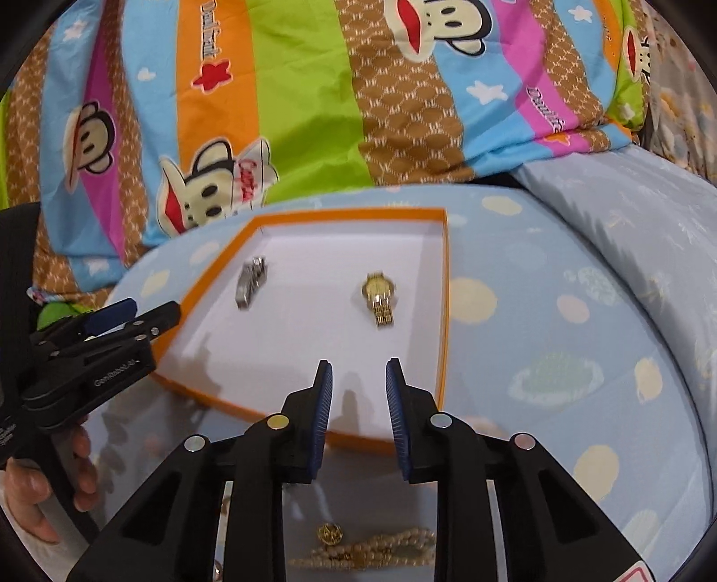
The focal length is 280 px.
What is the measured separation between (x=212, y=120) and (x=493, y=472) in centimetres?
47.7

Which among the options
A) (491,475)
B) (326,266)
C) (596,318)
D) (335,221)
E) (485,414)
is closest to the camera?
(491,475)

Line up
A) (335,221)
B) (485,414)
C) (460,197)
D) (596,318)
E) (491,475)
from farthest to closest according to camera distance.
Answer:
(460,197), (335,221), (596,318), (485,414), (491,475)

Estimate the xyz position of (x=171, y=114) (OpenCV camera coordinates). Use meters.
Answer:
(-0.292, -0.289, 0.281)

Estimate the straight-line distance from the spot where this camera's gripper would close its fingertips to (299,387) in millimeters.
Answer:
59

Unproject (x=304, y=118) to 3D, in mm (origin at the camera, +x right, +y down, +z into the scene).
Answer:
(-76, -252, 318)

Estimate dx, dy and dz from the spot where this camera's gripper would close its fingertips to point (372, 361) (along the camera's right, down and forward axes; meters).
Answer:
(0.007, 0.001, 0.045)

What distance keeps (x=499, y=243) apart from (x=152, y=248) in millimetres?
511

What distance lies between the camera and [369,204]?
31.9 cm

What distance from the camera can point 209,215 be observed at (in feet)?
1.201

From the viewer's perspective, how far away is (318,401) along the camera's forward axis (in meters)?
0.089

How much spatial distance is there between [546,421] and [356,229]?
22.8 cm

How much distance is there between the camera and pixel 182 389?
161 mm

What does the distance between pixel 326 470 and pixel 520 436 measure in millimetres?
103

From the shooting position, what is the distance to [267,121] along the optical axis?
319 millimetres

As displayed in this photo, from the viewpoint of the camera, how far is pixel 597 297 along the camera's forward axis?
171 millimetres

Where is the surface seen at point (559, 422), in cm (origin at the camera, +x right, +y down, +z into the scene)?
(11.4, 7.0, 11.8)

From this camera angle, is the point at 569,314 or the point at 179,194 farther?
the point at 179,194

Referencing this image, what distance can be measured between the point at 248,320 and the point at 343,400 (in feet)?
0.359

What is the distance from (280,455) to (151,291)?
326 mm

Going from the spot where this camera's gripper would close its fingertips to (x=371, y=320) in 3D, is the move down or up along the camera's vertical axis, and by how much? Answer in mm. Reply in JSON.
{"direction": "up", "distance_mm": 23}

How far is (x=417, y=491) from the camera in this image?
112 millimetres

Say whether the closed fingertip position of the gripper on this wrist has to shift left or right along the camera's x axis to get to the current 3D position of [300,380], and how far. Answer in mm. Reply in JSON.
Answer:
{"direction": "left", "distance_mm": 40}

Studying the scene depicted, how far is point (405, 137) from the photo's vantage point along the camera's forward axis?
1.036 ft

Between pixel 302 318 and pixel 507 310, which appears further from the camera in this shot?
pixel 302 318

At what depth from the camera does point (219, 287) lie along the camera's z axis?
242 millimetres
